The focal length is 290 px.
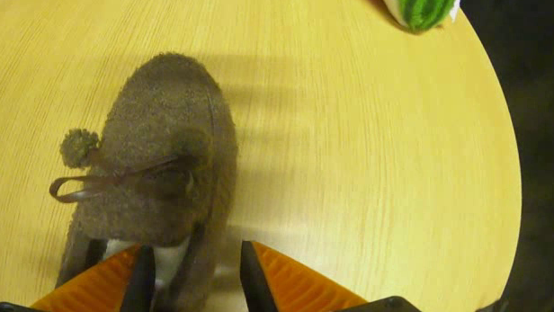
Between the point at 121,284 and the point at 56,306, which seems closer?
the point at 56,306

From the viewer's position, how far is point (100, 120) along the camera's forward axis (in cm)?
19.6

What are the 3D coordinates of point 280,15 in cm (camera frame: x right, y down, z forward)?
(1.0, -15.6, 26.0)

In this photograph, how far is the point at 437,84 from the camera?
26.9 centimetres

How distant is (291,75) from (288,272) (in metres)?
0.177

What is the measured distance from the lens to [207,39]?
237 millimetres

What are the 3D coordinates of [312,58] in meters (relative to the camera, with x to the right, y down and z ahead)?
(0.035, -0.096, 0.247)

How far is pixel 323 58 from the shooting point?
24.9 cm

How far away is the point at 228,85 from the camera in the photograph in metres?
0.223

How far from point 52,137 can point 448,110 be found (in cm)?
36.4

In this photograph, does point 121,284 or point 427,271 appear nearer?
point 121,284

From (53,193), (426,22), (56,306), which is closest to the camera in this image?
(56,306)

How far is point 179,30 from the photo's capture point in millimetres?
237

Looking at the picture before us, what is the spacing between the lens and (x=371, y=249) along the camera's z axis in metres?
0.203

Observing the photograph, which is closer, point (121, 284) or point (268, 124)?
point (121, 284)

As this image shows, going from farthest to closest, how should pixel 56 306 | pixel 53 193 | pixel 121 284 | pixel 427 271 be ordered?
pixel 427 271, pixel 53 193, pixel 121 284, pixel 56 306

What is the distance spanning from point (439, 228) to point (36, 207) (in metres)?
0.325

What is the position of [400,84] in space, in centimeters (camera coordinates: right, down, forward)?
(12.2, -7.3, 25.8)

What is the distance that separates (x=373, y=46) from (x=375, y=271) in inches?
9.08

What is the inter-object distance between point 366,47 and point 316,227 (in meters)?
0.196

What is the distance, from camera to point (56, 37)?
217mm

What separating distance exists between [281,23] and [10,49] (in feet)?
0.992

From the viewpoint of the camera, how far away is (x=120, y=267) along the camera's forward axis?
10.9cm
